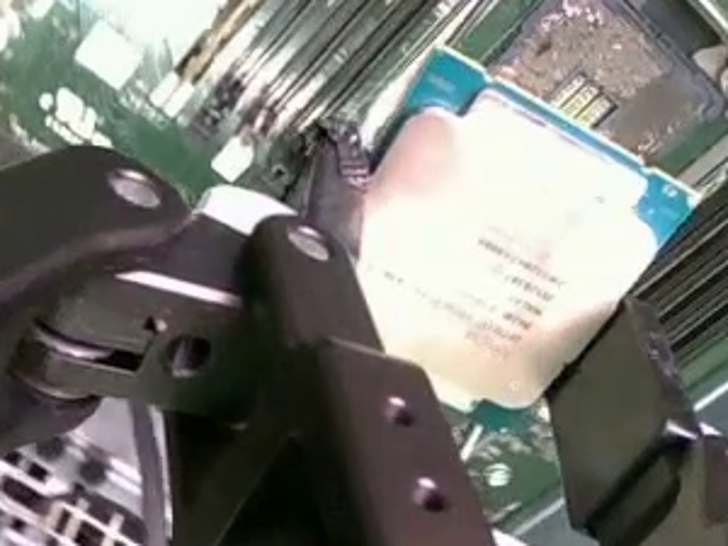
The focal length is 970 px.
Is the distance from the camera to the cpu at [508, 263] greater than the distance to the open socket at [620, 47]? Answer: No.
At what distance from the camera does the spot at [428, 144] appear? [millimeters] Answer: 139 mm.
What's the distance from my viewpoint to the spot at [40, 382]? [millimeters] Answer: 105 mm.
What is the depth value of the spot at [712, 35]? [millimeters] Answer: 233 mm.
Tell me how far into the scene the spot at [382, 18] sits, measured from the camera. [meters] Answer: 0.235 m.
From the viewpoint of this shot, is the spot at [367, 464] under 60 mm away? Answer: No.
